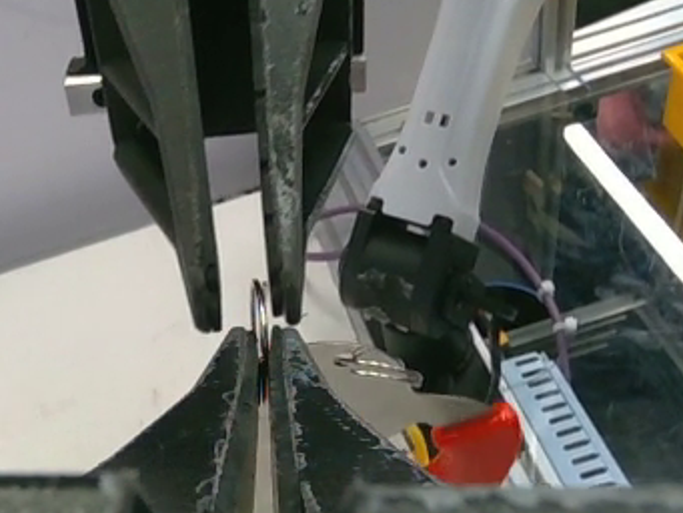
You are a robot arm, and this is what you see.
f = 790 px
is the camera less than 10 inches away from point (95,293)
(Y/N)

N

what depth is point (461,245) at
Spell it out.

twenty inches

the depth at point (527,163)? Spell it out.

twenty-nine inches

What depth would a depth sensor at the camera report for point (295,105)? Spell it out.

six inches

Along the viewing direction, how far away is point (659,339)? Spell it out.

twenty-three inches

